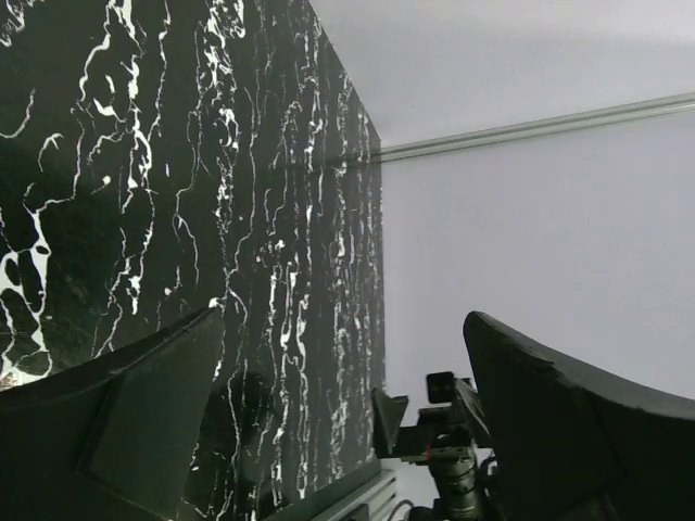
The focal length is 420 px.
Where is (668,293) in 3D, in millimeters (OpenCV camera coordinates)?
(591, 54, 774)

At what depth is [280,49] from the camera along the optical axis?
0.542m

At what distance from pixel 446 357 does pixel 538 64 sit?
587mm

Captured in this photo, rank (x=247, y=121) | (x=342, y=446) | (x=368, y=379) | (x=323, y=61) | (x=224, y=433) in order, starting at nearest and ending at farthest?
(x=224, y=433), (x=247, y=121), (x=342, y=446), (x=323, y=61), (x=368, y=379)

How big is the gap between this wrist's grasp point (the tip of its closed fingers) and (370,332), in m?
0.666

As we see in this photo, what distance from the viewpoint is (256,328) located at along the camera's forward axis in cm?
43.2

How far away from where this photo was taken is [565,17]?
2.146 feet

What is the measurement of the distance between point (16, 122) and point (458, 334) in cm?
81.7

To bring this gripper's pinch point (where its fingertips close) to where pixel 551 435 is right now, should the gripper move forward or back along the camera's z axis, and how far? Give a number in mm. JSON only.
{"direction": "back", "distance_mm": 62}

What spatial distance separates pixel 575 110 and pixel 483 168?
8.40 inches

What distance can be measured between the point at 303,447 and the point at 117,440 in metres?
0.463

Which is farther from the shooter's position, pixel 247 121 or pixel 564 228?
pixel 564 228

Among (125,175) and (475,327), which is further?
(125,175)

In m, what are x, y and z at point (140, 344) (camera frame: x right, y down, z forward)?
(-0.051, 0.019, 0.102)

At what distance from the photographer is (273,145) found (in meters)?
0.498

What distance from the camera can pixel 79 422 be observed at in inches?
2.73

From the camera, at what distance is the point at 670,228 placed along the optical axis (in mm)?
798

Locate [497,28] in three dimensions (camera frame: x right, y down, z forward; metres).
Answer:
(0.242, -0.383, 0.681)

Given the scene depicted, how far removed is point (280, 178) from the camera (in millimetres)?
509

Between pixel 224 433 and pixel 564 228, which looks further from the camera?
pixel 564 228

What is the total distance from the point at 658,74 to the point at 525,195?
1.018ft

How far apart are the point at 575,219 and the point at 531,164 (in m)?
0.156

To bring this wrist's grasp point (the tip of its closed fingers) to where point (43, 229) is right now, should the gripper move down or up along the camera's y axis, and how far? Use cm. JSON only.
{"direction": "up", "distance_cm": 3.9}

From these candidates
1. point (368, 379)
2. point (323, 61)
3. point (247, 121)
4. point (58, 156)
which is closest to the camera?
point (58, 156)

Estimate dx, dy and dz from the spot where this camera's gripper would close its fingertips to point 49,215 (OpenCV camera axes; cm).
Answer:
(-16.8, -4.7, 8.9)

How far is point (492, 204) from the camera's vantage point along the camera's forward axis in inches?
36.82

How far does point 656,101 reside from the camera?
0.833 m
